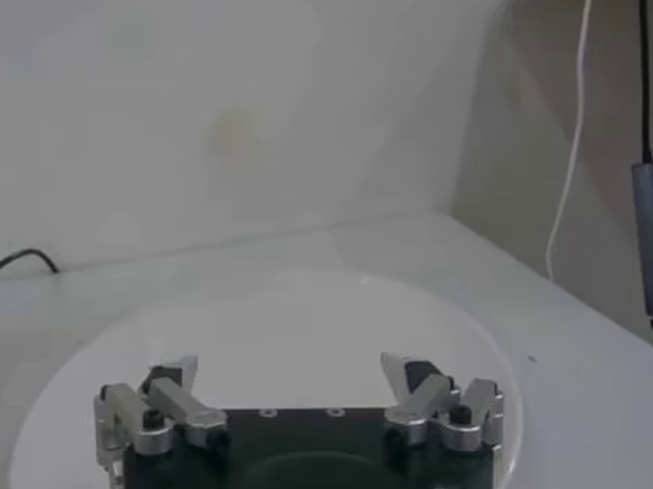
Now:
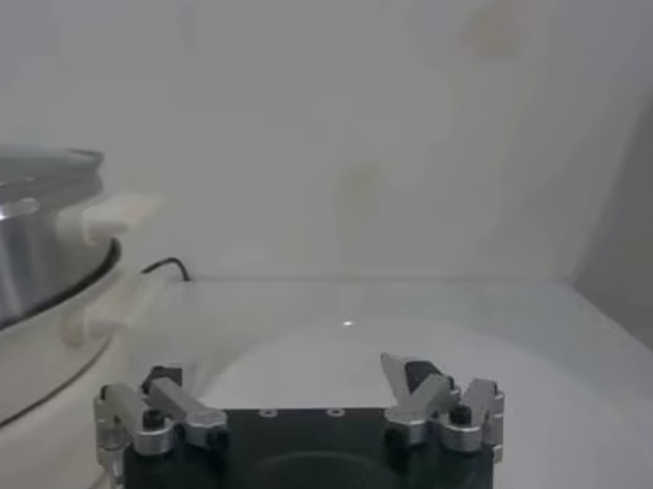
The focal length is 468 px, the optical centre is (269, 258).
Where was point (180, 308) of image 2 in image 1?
[45, 301]
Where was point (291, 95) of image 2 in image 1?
[133, 49]
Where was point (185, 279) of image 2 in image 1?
[53, 270]
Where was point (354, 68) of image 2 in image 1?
[195, 12]
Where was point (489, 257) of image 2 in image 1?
[368, 198]
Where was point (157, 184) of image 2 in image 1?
[0, 168]
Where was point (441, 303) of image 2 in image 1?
[324, 250]
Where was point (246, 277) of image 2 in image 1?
[123, 257]
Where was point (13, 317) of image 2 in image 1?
out of view
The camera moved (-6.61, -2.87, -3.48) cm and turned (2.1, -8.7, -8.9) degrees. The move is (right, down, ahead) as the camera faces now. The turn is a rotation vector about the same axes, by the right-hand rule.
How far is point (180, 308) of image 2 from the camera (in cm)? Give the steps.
Match in image 1: (45, 301)
Lens distortion: small
Without the rotation = (45, 301) rotated by (-2.1, 8.7, 8.9) degrees = (121, 287)
Parallax in x = 121 − 180 = -59 px
Pixels from centre = 121 − 269 = -148 px
Depth = (focal length × move right − pixels from centre × move ahead) / parallax = (468 × (-6.61) − (-148) × (-3.48)) / (-59) = (-3093.48 − 515.04) / (-59) = -3608.52 / (-59) = 61.2 cm
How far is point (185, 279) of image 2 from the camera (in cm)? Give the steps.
Match in image 1: (53, 270)
Lens distortion: small
Without the rotation = (53, 270) rotated by (-2.1, 8.7, 8.9) degrees = (133, 260)
Parallax in x = 133 − 185 = -52 px
Pixels from centre = 133 − 269 = -136 px
Depth = (focal length × move right − pixels from centre × move ahead) / parallax = (468 × (-6.61) − (-136) × (-3.48)) / (-52) = (-3093.48 − 473.28) / (-52) = -3566.76 / (-52) = 68.6 cm
